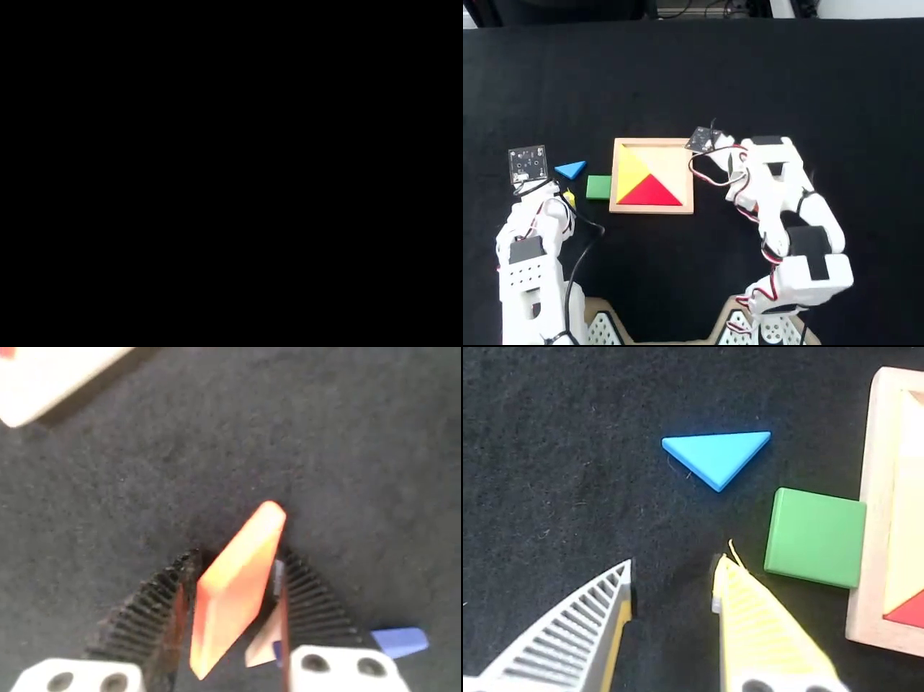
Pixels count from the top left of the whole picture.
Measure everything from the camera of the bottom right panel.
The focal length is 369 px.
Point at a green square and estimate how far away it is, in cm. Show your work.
Location: (814, 536)
Opposite edges: (808, 580), (824, 495)
Size in pixels = √((824 − 808)² + (580 − 495)²) = 86 px
Real size ≈ 3.5 cm
Distance from the camera = focal length × real size ÷ size in pixels = 369 × 3.5 ÷ 86 = 15.0 cm
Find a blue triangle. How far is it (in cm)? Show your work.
Location: (716, 455)
Opposite edges: (715, 434), (719, 491)
Size in pixels = √((719 − 715)² + (491 − 434)²) = 57 px
Real size ≈ 2.6 cm
Distance from the camera = focal length × real size ÷ size in pixels = 369 × 2.6 ÷ 57 = 16.8 cm
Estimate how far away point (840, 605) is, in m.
0.15
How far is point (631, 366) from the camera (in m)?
0.18
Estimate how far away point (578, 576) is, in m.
0.16
